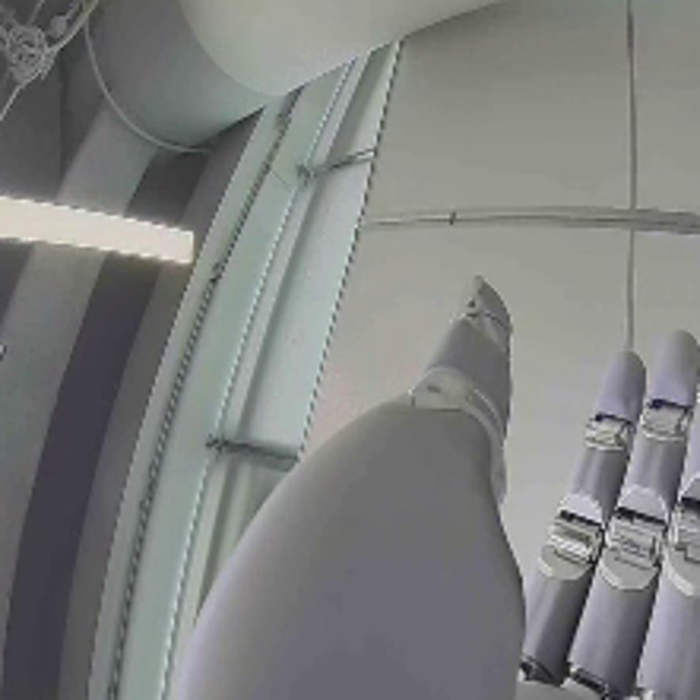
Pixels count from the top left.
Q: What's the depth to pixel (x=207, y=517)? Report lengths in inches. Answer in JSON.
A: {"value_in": 72.0}
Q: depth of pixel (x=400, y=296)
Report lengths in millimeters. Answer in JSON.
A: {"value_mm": 1458}
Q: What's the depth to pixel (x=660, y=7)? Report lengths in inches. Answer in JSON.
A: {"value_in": 48.8}
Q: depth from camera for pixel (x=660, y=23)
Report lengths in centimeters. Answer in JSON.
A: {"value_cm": 121.8}
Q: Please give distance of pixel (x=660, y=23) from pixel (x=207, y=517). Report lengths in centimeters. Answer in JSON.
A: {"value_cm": 243.9}
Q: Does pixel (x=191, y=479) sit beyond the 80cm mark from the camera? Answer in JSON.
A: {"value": true}
